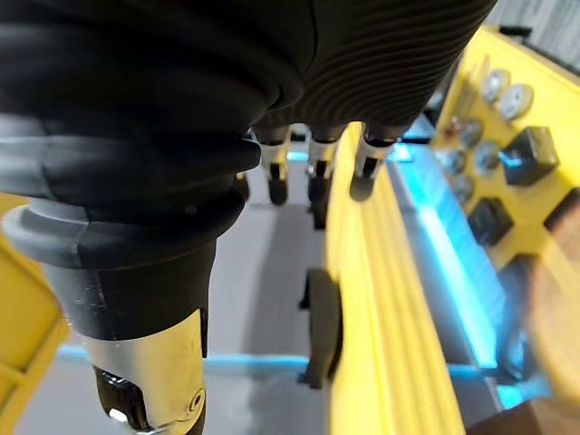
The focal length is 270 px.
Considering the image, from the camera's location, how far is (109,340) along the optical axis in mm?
79

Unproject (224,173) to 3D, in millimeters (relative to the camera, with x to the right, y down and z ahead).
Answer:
(-14, -13, 63)

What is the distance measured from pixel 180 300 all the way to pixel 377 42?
0.274ft

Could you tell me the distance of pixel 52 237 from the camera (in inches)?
2.20

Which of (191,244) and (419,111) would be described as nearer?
(191,244)

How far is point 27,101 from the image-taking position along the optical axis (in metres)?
0.045

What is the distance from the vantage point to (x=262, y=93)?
63 millimetres

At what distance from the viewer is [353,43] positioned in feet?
0.201

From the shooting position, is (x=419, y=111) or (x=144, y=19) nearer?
(x=144, y=19)

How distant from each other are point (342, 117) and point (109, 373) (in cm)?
11.1

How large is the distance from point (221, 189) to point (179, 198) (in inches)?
0.49

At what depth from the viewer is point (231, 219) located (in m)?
0.076

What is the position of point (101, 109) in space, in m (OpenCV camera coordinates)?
(-0.031, -0.021, 0.046)

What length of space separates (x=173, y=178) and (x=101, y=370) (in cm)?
7.4

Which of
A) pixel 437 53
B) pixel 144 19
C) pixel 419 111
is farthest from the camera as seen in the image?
pixel 419 111

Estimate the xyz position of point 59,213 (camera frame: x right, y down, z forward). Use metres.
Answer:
(-0.047, -0.004, 0.057)

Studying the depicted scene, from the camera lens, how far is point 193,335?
9.5 cm

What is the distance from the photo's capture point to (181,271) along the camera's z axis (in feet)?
0.250

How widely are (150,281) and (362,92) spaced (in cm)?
7.7

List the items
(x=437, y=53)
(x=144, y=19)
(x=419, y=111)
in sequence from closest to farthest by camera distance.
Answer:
(x=144, y=19), (x=437, y=53), (x=419, y=111)

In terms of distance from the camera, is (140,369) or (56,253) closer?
(56,253)

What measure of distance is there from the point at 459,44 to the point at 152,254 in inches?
3.30

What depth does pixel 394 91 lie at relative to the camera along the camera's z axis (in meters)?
0.075
